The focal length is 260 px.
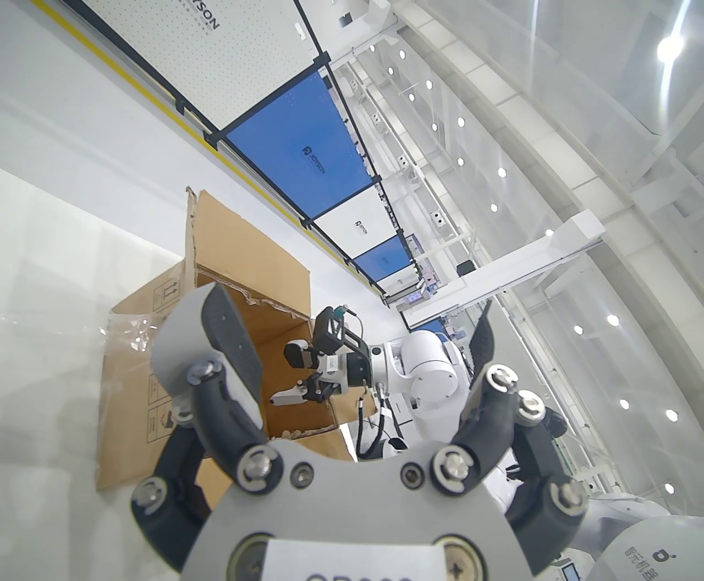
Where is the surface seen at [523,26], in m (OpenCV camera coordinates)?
(4.037, -6.485, 5.784)

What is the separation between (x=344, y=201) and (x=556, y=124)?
7211 millimetres

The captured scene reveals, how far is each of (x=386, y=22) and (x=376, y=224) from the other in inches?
342.97

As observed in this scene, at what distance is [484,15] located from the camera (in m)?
6.410

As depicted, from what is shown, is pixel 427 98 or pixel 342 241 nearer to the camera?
pixel 342 241

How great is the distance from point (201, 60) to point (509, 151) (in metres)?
8.657

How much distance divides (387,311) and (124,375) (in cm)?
611.8

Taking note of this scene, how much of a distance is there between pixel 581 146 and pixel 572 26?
9.019 ft

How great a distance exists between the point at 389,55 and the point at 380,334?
32.664ft

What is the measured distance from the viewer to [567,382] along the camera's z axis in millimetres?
7458

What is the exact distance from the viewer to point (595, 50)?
4.881 meters

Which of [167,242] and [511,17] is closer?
[167,242]

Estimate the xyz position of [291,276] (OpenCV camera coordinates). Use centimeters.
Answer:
(-14.4, -3.1, 56.7)

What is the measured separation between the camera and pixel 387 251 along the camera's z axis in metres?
4.878

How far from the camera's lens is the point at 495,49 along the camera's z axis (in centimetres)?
687.0

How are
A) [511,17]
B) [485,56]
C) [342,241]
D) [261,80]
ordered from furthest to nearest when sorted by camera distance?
[485,56] → [511,17] → [342,241] → [261,80]

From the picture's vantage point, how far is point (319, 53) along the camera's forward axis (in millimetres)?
1869

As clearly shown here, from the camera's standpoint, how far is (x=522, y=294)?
8.247m

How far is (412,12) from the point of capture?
8264 millimetres

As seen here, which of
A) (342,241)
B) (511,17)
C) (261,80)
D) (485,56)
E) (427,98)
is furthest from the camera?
(427,98)

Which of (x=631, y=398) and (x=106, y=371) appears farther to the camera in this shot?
(x=631, y=398)

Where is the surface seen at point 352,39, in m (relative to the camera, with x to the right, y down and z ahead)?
(-0.177, -7.391, 7.351)

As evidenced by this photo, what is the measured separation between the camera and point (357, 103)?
8023mm
